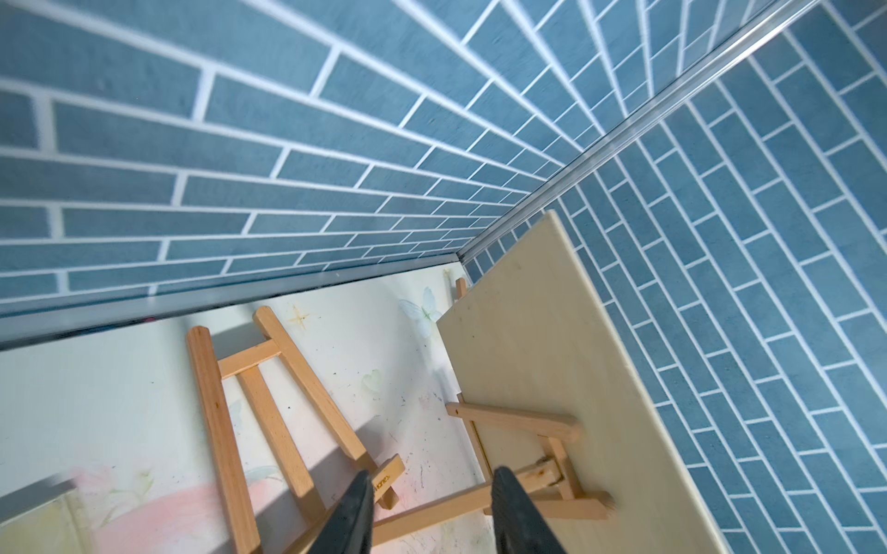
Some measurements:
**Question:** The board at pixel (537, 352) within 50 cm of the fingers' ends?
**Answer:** yes

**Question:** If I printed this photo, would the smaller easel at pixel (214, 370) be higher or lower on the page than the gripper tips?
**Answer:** higher

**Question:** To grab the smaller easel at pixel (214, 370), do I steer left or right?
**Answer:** left

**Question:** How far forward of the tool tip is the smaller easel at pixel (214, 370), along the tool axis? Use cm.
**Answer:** 18.2

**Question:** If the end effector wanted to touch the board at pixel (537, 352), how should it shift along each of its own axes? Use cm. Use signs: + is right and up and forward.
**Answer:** (11.3, -11.5, 21.2)

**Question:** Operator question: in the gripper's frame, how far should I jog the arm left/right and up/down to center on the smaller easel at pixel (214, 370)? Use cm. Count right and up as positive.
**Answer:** (-21.7, -11.2)

